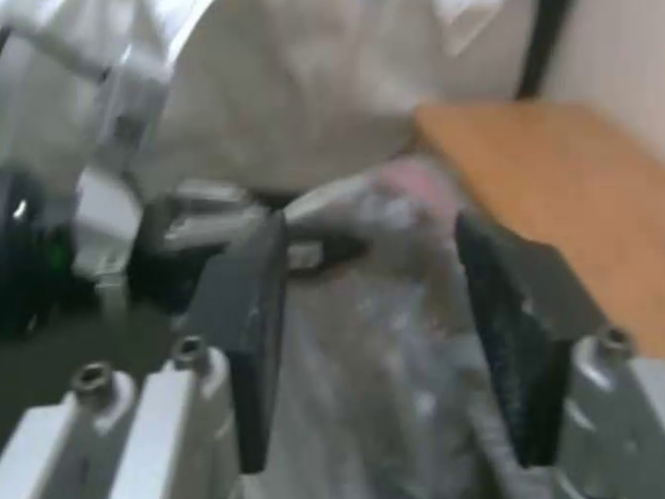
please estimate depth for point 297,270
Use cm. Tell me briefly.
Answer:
The camera is 25.8 cm from point 297,270.
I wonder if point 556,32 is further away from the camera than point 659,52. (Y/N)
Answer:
Y
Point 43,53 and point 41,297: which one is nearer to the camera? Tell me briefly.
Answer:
Point 41,297 is closer.
